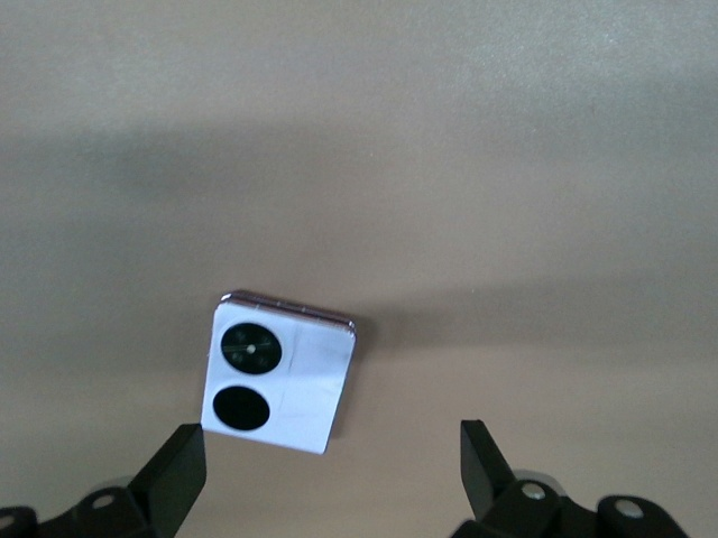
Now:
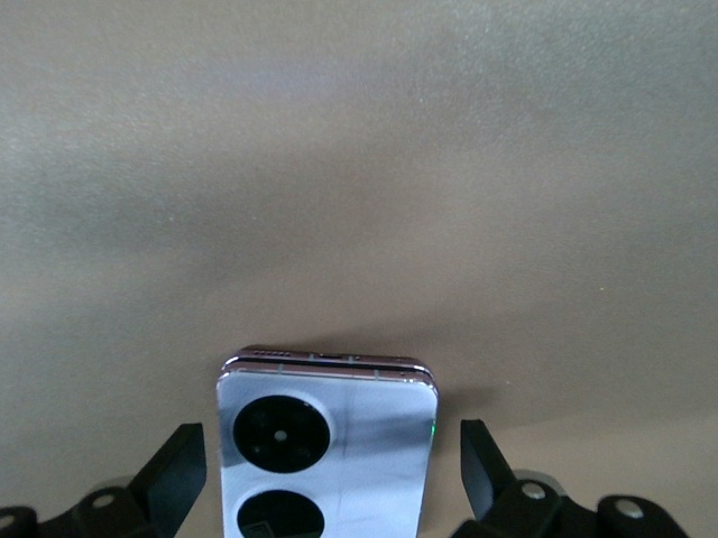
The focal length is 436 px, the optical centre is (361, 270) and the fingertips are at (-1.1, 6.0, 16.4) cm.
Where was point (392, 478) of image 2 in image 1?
[318, 390]
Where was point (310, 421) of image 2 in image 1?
[271, 343]
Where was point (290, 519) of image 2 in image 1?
[247, 408]
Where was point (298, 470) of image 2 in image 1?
[259, 374]
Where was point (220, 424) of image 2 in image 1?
[212, 337]
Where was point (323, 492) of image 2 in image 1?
[272, 393]
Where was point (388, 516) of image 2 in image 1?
[312, 416]
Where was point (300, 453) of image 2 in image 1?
[261, 363]
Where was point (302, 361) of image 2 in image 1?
[272, 304]
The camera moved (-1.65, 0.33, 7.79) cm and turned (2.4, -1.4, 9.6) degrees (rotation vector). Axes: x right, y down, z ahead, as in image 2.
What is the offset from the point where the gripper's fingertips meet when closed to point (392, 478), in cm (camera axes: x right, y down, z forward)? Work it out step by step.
In image 1: (318, 390)
Lens distortion: small
With the camera's turn undone = (318, 390) rotated by (-2.4, 1.4, -9.6) degrees = (351, 414)
Disparity in y = 414 − 478 = -64 px
Pixels from centre = 414 − 270 = 144 px
Depth = (focal length × move down − pixels from centre × move ahead) / disparity = (436 × 0.33 − 144 × 7.79) / (-64) = (143.88 − 1121.76) / (-64) = -977.88 / (-64) = 15.3 cm
Right of the camera = (x − centre x) × depth / focal length = (392 − 361) × 15.3 / 436 = 1.1 cm
Down from the camera = (y − centre y) × depth / focal length = (478 − 270) × 15.3 / 436 = 7.3 cm
From the fingertips = (right, down, depth) − fingertips = (1.1, 7.3, 15.3) − (-1.1, 6.0, 16.4) = (2.2, 1.3, -1.1) cm
Would closing now pinch that exact spot? maybe
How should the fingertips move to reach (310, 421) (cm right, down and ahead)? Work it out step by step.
In image 1: (271, 343)
Lens distortion: small
With the camera's turn undone = (271, 343) rotated by (-2.4, 1.4, -9.6) degrees = (296, 375)
Disparity in y = 375 − 421 = -46 px
Pixels from centre = 375 − 270 = 105 px
Depth = (focal length × move down − pixels from centre × move ahead) / disparity = (436 × 0.33 − 105 × 7.79) / (-46) = (143.88 − 817.95) / (-46) = -674.07 / (-46) = 14.7 cm
Right of the camera = (x − centre x) × depth / focal length = (310 − 361) × 14.7 / 436 = -1.7 cm
Down from the camera = (y − centre y) × depth / focal length = (421 − 270) × 14.7 / 436 = 5.1 cm
From the fingertips = (right, down, depth) − fingertips = (-1.7, 5.1, 14.7) − (-1.1, 6.0, 16.4) = (-0.6, -0.9, -1.7) cm
Would closing now pinch that exact spot? maybe
